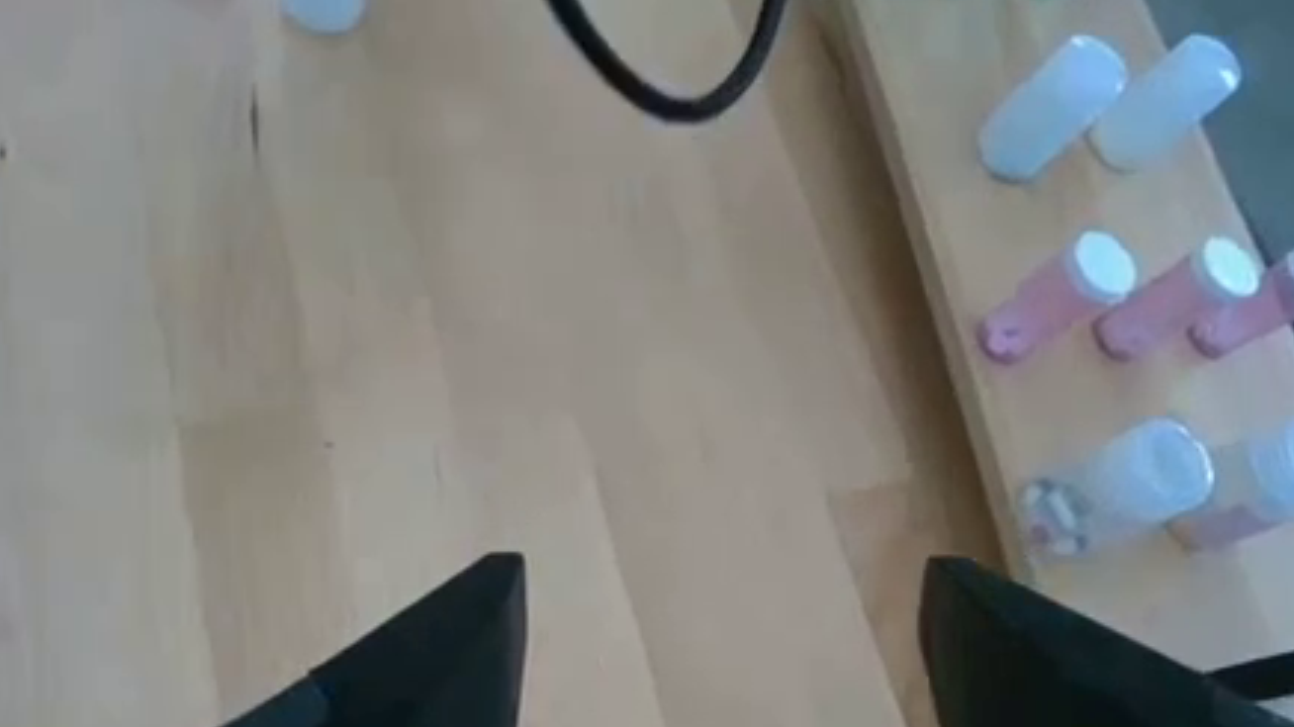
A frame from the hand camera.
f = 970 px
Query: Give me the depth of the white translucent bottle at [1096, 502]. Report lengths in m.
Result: It's roughly 0.345 meters from the lens.
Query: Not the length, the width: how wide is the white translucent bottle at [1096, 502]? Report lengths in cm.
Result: 3.1 centimeters or so.
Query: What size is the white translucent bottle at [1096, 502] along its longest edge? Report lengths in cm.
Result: I'd put the white translucent bottle at [1096, 502] at 7.0 centimeters.
